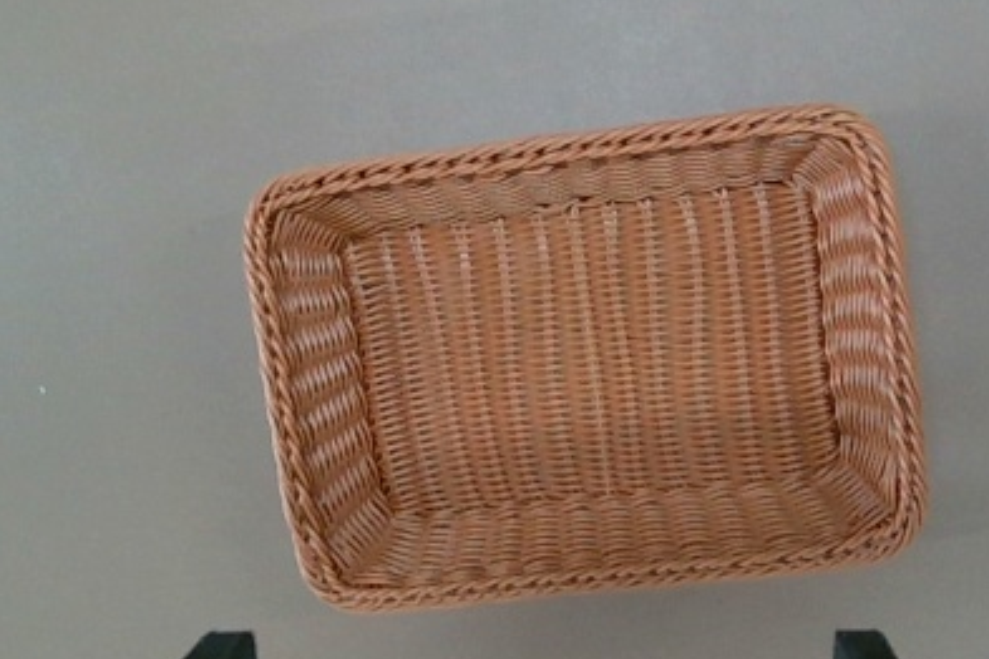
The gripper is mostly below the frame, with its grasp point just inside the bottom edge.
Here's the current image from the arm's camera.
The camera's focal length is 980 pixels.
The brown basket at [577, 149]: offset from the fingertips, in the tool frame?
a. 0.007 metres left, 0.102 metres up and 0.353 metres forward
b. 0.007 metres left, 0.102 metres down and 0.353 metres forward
a.
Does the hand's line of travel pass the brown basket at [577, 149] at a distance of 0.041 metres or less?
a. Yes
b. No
b.
